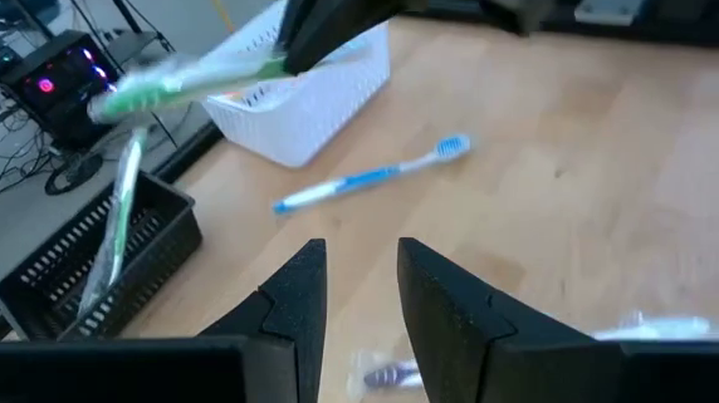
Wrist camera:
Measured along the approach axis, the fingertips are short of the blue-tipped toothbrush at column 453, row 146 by 26.0 centimeters.
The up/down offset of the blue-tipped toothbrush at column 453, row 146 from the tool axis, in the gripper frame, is 4.1 centimeters down.
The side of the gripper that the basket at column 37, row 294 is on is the left.
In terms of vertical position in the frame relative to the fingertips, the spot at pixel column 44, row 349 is further down.
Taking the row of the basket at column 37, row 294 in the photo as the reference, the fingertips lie above it.
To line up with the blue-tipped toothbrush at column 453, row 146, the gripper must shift right.
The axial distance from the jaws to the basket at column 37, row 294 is 20.6 centimeters.
